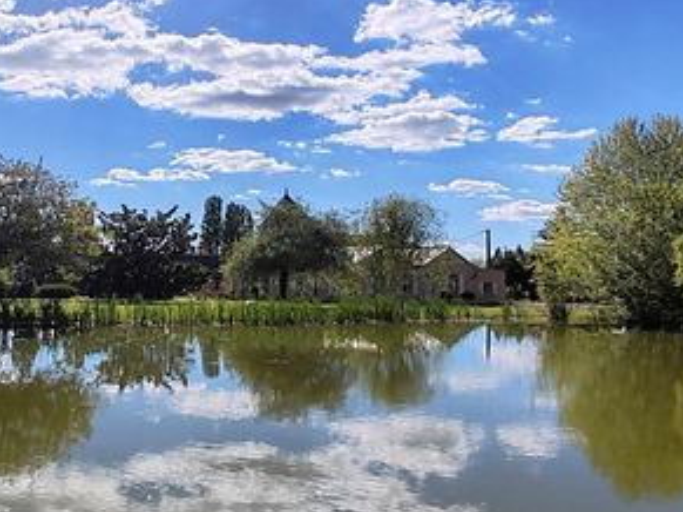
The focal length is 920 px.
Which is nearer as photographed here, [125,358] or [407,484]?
[407,484]

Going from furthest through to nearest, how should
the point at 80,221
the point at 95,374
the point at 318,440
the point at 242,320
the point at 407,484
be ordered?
1. the point at 242,320
2. the point at 80,221
3. the point at 95,374
4. the point at 318,440
5. the point at 407,484

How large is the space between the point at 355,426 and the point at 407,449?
1.30 meters

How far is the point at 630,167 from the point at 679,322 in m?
7.76

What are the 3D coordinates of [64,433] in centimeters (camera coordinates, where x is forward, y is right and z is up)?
(822, -257, -164)

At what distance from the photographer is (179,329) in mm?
23260

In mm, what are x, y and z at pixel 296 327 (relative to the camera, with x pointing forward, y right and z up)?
(25323, -1295, -1981)

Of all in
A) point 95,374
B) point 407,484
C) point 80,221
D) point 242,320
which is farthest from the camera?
point 242,320

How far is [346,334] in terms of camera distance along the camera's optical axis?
2322 cm

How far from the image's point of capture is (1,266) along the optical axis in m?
20.4

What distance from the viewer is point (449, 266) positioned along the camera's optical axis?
173 feet

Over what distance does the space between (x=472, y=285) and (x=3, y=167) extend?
36724 millimetres

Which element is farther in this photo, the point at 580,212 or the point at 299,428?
the point at 580,212

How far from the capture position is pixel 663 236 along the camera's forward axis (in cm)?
2627

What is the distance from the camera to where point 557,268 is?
101 feet

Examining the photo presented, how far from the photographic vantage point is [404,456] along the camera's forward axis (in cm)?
766

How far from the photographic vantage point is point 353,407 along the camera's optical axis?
34.5 feet

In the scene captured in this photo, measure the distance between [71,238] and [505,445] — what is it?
48.4ft

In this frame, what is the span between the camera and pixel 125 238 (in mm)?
34539

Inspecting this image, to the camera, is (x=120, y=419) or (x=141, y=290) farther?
(x=141, y=290)

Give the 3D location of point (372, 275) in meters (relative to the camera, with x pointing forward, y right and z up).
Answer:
(35.91, 1.08, -0.78)

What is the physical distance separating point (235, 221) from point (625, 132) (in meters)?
41.4

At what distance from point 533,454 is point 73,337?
13980 millimetres
